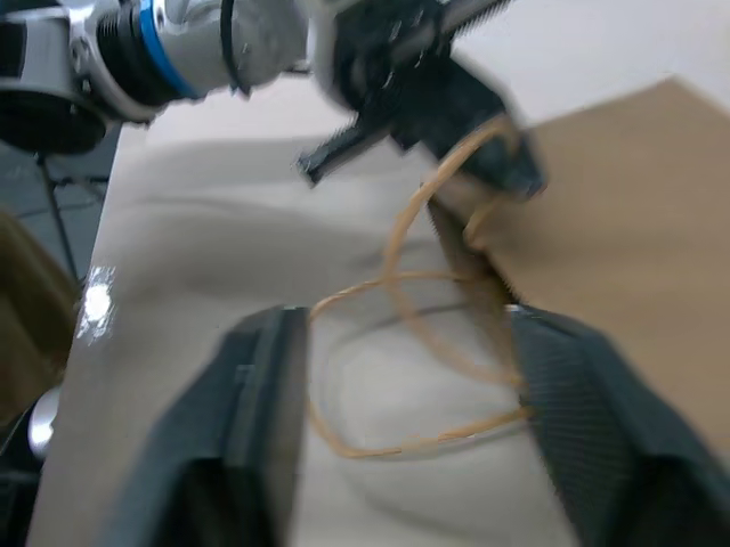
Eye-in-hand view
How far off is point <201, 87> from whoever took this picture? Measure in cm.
25.8 cm.
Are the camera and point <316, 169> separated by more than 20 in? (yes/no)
No.
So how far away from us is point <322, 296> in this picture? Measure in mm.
244 mm.
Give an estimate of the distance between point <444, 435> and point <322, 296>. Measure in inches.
3.8 in.
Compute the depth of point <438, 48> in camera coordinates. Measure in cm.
18.7 cm.
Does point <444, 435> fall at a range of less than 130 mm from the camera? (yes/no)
No.
